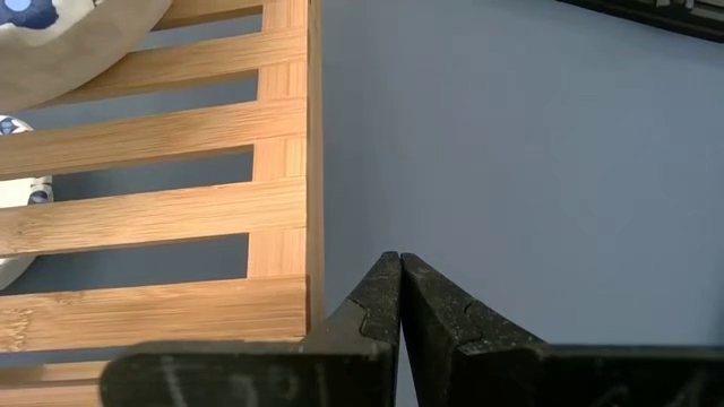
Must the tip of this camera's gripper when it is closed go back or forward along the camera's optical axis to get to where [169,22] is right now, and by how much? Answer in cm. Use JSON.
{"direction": "forward", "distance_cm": 3.9}

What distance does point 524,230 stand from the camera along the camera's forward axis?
0.872ft

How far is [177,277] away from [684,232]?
0.38 meters

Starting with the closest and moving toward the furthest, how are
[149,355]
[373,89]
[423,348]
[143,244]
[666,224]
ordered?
[149,355], [423,348], [143,244], [666,224], [373,89]

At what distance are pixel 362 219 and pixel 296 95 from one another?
171mm

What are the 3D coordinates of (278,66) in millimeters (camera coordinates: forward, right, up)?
(127, -31, 49)

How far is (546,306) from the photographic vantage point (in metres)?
0.25

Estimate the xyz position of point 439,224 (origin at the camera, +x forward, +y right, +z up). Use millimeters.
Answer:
(274, 54, -13)

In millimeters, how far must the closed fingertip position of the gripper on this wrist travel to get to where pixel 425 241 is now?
166

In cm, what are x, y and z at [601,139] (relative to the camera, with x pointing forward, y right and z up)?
(27.9, 17.9, 5.1)

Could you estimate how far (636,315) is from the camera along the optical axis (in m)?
0.24

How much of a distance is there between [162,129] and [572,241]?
0.26m

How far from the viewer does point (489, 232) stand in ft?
0.88

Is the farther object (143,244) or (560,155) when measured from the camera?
(560,155)

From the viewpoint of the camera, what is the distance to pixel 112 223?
0.375ft

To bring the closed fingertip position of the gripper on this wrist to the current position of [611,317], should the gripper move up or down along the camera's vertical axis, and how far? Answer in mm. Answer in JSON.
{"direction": "down", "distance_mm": 56}

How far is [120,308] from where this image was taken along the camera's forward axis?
10.5cm

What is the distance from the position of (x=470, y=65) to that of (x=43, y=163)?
0.29 m

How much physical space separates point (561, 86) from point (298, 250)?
0.930 ft

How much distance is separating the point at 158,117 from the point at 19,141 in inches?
2.11

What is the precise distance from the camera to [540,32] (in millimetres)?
313

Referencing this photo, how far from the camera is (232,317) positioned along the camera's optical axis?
0.10 meters

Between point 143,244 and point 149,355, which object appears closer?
point 149,355

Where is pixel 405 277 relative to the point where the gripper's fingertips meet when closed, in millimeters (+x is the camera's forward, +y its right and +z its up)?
(-21, -1, 1)

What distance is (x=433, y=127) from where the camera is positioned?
0.982 feet

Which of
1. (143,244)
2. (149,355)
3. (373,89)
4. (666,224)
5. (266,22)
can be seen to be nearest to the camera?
(149,355)

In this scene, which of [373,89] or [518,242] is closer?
[518,242]
